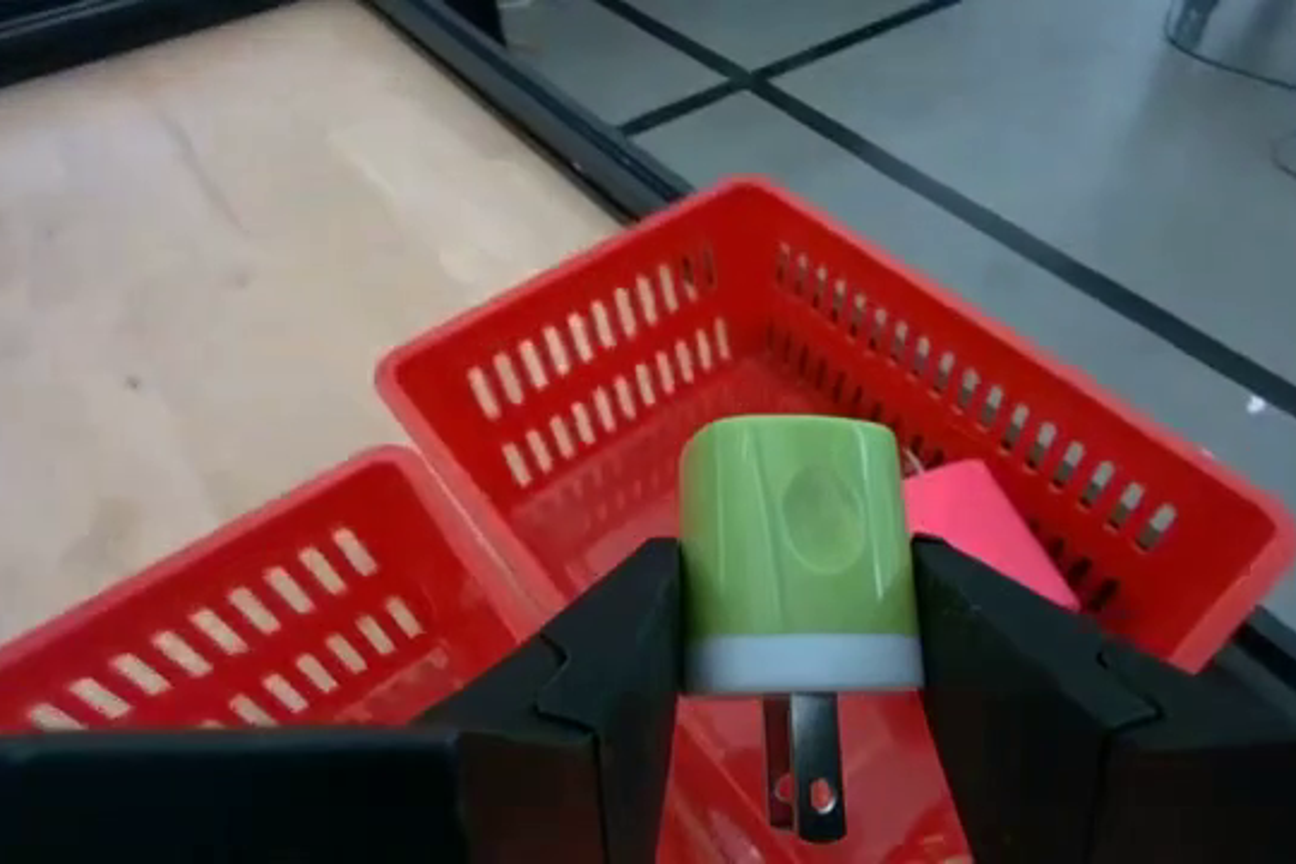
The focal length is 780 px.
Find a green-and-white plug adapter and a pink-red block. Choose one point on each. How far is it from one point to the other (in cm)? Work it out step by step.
Green-and-white plug adapter: at (798, 558), depth ≈ 9.3 cm
Pink-red block: at (1002, 534), depth ≈ 16.0 cm
Gap in the image plane ≈ 5.0 cm
Depth gap = 16.0 - 9.3 = 6.7 cm
Total distance = √(gap in the image plane² + depth gap²) = √(5.0² + 6.7²) = 8.4 cm
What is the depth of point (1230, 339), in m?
1.462
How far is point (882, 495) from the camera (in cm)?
9.8
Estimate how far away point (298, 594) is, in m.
0.170
